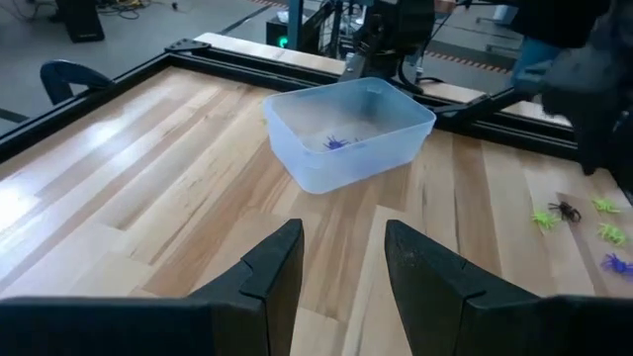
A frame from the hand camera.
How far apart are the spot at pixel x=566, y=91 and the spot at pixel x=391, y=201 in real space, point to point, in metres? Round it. 0.19 m.
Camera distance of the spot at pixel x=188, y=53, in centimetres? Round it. 58 cm.
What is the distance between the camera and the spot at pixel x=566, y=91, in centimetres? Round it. 24 cm.
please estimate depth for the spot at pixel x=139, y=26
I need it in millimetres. 3157 mm.
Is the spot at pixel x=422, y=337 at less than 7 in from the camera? Yes.
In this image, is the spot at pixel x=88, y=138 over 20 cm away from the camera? Yes.
